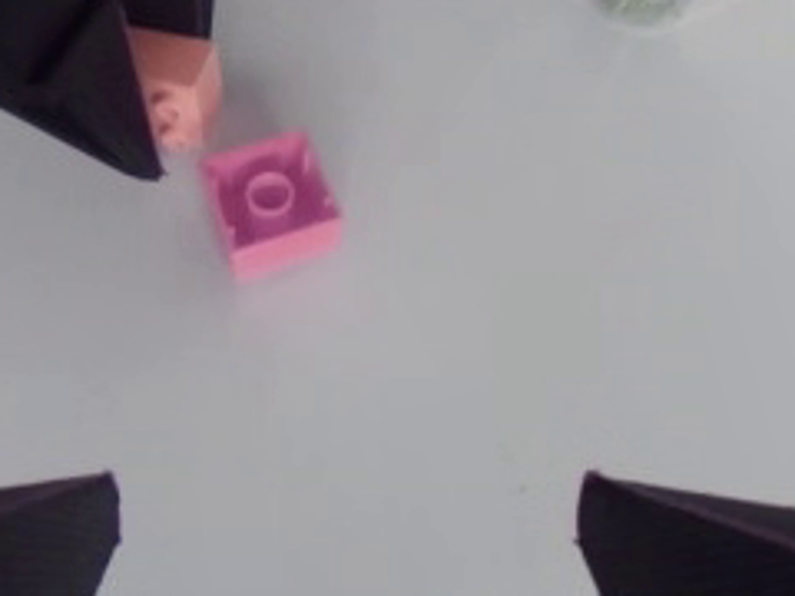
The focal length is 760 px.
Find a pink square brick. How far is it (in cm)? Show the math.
Position in the image: (273, 203)
Edge pixels: (218, 222), (325, 188)
Apparent span = √((325 - 218)² + (222 - 188)²) = 112 px
Actual span ≈ 3.1 cm
Depth = focal length · actual span / apparent span = 760 · 3.1 / 112 = 21.0 cm
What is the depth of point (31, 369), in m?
0.199
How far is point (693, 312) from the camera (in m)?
0.225
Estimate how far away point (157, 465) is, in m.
0.193
